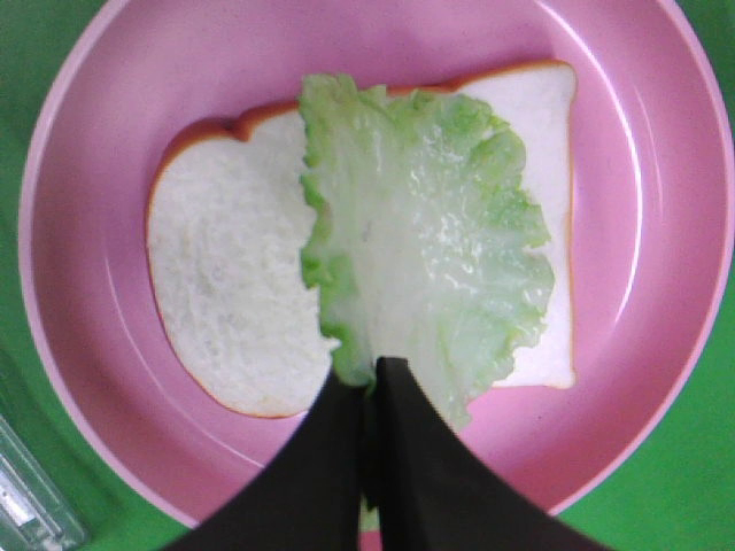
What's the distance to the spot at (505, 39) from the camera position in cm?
17.2 centimeters or so.
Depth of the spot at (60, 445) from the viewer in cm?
Somewhere near 19.5 centimeters.
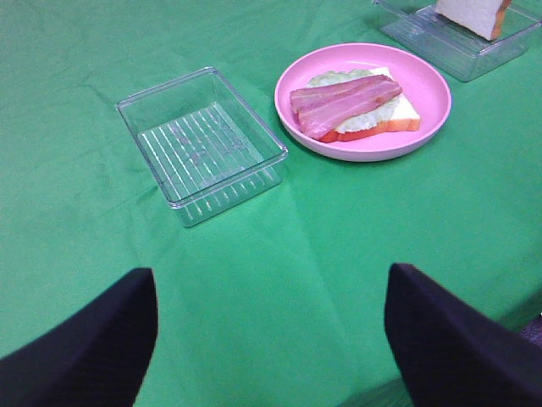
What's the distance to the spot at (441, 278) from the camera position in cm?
38.3 centimeters or so.
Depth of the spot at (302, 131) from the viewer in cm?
Somewhere near 50.3 centimeters.
